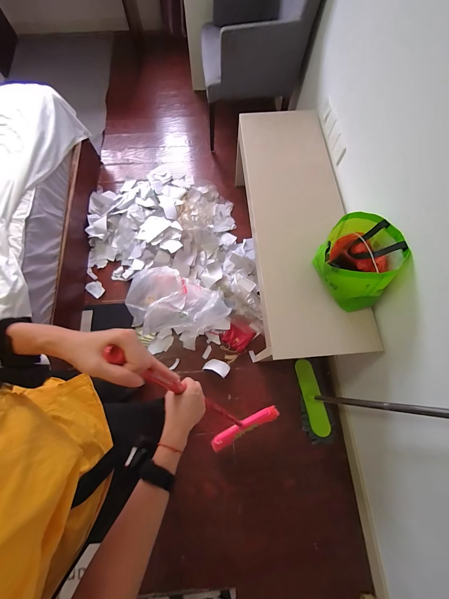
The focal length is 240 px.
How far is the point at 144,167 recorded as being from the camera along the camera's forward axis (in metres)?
1.800

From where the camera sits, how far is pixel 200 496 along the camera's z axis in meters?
1.169

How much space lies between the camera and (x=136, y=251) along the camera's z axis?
1493 mm

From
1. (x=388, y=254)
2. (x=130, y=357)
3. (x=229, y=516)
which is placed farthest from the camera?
(x=229, y=516)

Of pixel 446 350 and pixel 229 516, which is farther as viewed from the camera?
pixel 229 516

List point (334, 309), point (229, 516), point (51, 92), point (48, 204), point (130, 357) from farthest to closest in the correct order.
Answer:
point (51, 92) > point (48, 204) > point (229, 516) > point (334, 309) > point (130, 357)

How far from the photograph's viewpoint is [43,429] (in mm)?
281

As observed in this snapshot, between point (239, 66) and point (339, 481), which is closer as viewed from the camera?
point (339, 481)

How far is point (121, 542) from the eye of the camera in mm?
310

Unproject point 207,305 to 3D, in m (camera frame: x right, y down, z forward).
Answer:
(-0.089, 0.030, 1.262)

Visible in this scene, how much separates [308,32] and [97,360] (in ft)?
5.899

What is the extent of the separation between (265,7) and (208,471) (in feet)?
8.764

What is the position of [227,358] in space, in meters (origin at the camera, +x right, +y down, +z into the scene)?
(0.019, 0.326, 1.306)

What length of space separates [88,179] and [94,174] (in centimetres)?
9.4

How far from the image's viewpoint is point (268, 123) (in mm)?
1241

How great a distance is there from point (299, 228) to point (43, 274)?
1380 millimetres

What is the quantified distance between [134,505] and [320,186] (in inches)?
58.18

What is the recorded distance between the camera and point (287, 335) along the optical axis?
95.9 cm

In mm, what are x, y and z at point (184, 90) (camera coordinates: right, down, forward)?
(-343, -1790, 2038)

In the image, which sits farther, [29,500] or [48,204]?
[48,204]

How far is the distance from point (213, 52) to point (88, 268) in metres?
1.467

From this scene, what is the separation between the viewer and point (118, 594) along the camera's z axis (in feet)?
0.873

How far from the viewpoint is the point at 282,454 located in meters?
1.191
